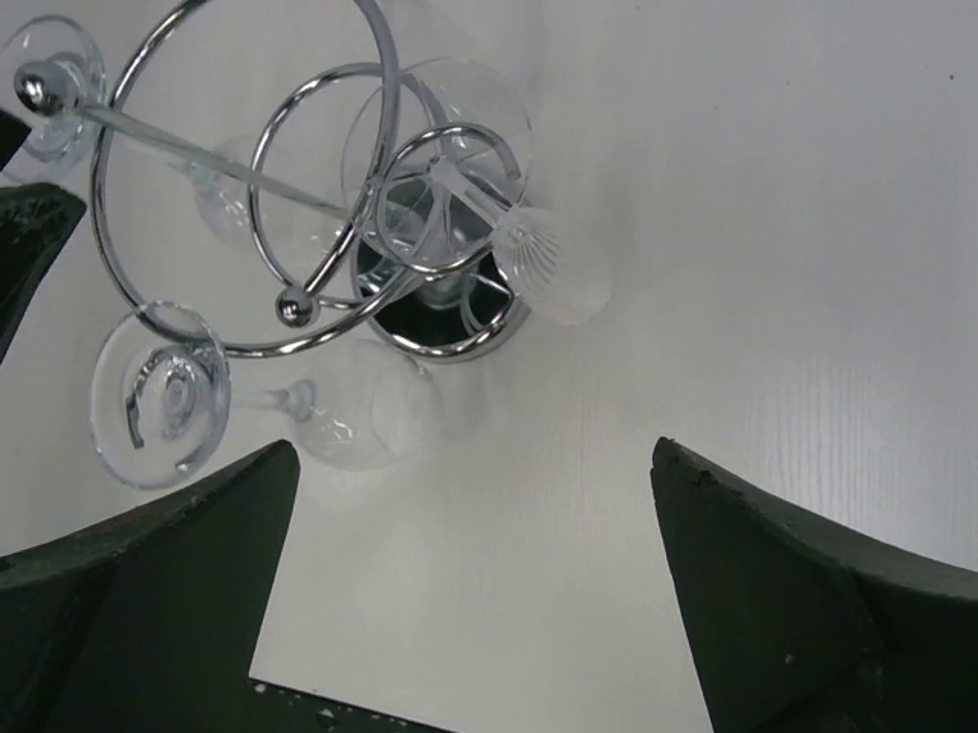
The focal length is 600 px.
What advance is still needed to bring the fingertips level with the small ball located at column 297, row 309 in centimeters?
5.4 centimetres
For the next grasp on the small ball located at column 297, row 309, shift left or shift right?
left
